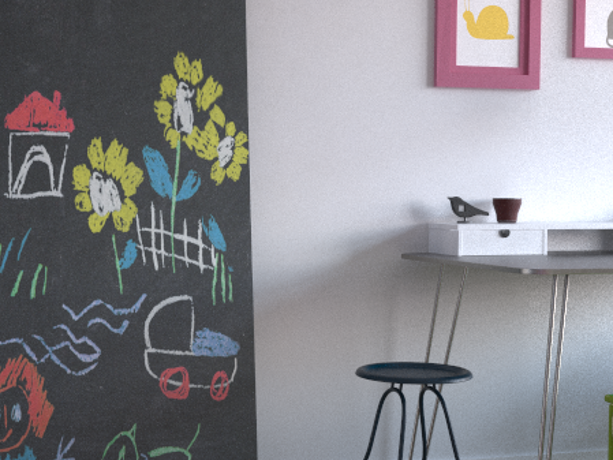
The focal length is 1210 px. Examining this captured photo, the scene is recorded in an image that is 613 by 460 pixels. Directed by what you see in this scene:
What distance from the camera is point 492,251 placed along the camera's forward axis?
3.78 metres

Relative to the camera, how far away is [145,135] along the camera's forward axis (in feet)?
11.3

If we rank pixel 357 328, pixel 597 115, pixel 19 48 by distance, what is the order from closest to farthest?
pixel 19 48 → pixel 357 328 → pixel 597 115

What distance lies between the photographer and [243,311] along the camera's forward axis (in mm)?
3530

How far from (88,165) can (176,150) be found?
0.27 m

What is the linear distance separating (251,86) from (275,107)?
0.10m

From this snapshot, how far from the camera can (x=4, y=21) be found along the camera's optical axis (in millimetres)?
3330

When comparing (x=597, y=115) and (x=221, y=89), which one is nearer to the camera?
(x=221, y=89)

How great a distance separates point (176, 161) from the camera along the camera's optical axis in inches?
137

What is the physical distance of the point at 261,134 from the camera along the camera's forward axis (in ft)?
12.2

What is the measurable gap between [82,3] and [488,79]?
4.40 feet

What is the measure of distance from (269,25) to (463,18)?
66cm

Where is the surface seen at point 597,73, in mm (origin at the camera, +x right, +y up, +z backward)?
(961, 520, -4131)

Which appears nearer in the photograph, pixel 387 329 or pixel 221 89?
pixel 221 89

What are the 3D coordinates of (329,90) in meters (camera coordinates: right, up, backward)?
(0.07, 0.43, -3.79)

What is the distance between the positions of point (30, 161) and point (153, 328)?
59 cm

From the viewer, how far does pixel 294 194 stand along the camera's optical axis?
148 inches

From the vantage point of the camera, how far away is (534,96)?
13.3ft

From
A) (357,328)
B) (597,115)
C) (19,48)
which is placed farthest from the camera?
(597,115)

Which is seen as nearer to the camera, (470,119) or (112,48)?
(112,48)

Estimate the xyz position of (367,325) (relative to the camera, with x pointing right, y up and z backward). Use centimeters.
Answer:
(19, -30, -386)

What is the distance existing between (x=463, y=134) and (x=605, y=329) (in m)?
0.85

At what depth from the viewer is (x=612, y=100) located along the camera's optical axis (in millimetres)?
4157
